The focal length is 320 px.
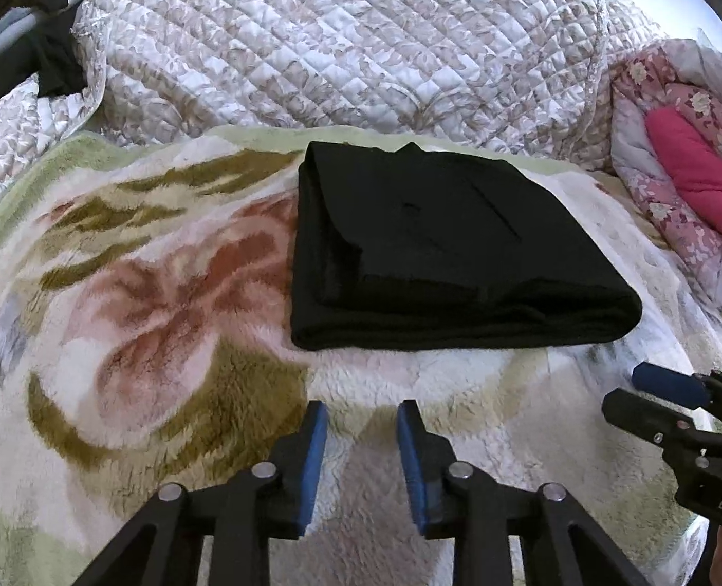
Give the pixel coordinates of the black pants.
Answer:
[447,251]

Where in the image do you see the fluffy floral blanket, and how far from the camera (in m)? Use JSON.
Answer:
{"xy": [133, 334], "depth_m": 0.149}

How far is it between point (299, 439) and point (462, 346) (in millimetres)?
89

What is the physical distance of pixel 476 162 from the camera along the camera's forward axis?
242mm

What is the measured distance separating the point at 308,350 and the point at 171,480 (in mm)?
83

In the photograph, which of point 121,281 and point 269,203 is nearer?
point 121,281

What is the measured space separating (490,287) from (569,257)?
76mm

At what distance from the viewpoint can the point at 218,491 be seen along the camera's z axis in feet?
0.22

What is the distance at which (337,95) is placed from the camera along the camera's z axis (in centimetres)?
35.1

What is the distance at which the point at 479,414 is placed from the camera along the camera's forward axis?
12.1 cm

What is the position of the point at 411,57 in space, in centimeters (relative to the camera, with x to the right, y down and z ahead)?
(6.7, -31.8, 33.2)

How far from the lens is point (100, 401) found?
0.371 ft

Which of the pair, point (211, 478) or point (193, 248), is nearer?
point (211, 478)

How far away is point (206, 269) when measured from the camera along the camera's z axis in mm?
179

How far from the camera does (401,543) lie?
84mm

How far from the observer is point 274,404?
0.12 m

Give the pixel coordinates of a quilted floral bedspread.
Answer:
(339, 51)

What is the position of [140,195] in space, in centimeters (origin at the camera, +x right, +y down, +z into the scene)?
(-18.0, -8.5, 20.5)

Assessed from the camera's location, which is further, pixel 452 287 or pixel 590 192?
pixel 590 192

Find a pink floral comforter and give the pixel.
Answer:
(699,190)

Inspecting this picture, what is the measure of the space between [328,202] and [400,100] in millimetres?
285
